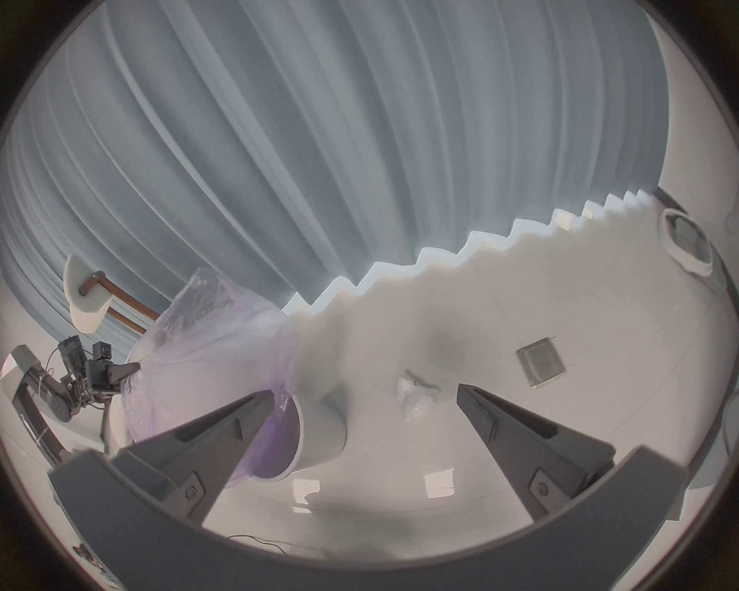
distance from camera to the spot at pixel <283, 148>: 37.1 centimetres
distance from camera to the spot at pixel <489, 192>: 52.4 centimetres
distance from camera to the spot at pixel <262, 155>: 40.9 centimetres
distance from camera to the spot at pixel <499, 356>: 46.1 centimetres
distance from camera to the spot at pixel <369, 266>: 76.3 centimetres
